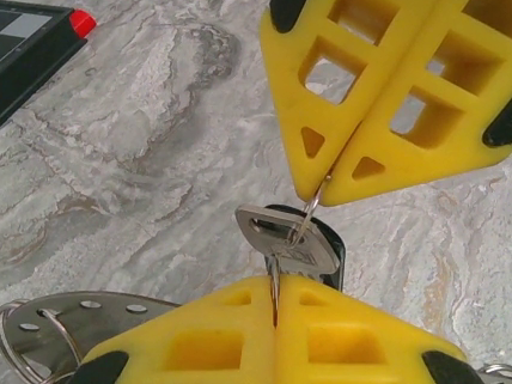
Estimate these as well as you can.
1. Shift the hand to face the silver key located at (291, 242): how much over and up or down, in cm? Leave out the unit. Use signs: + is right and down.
+0.4, -0.5
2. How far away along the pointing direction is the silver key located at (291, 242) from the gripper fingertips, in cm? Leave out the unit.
1.3
